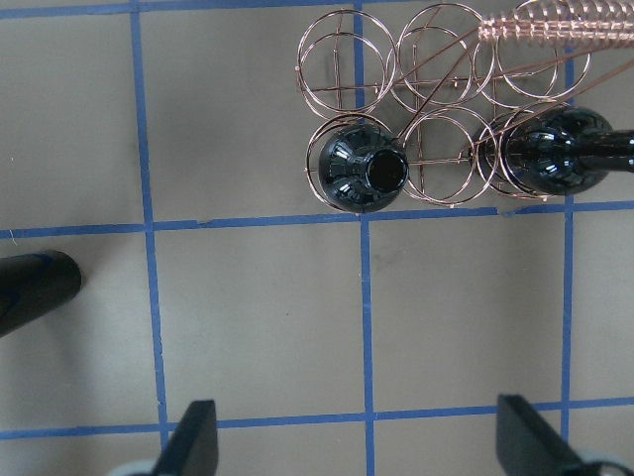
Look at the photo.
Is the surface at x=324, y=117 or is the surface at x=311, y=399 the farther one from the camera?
the surface at x=311, y=399

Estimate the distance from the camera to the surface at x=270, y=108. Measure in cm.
about 51.0 cm

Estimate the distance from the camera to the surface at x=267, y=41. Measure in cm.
about 50.2 cm

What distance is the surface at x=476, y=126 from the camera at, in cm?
about 51.7 cm

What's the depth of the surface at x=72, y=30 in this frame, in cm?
about 49.4 cm

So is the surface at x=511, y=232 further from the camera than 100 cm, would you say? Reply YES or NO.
NO

